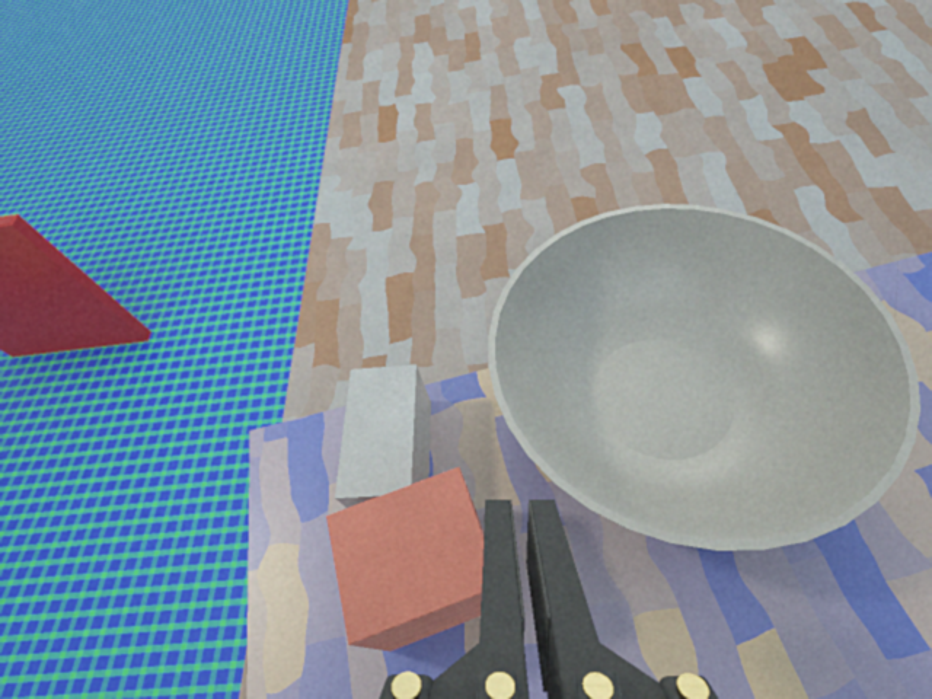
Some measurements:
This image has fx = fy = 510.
offset fingertips→the block near (408, 562), gripper frame, all three axes
Answer in a sentence. Your fingertips get to the block near (408, 562) if you move the hand 3.4 centimetres to the left, 3.8 centimetres down and 2.9 centimetres forward.
offset fingertips→the point at (773, 342), gripper frame, all three axes
Answer in a sentence. Your fingertips get to the point at (773, 342) if you move the hand 13.5 centimetres to the right, 0.9 centimetres up and 12.6 centimetres forward.
offset fingertips→the point at (698, 294), gripper frame, all three axes
Answer in a sentence. Your fingertips get to the point at (698, 294) if you move the hand 10.6 centimetres to the right, 2.6 centimetres up and 15.3 centimetres forward.
Which direction and how far sideways to align the fingertips with the block near (383, 433)? Answer in a sentence. The left-right offset of the block near (383, 433) with respect to the end effector is 5.1 centimetres to the left.
Find the left/right offset of the bowl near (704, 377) relative to the tips of the gripper. Answer in a sentence. The lateral move that lines the hand up with the bowl is 10.4 centimetres to the right.
Is the point at (441, 374) to your left, gripper-wise? yes
